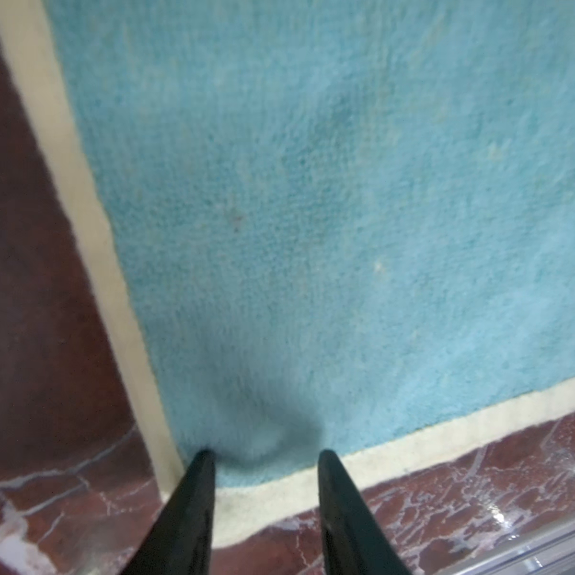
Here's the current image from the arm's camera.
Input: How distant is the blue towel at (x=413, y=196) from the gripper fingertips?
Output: 8.0 cm
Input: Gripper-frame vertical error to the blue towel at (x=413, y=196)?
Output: 7.2 cm up
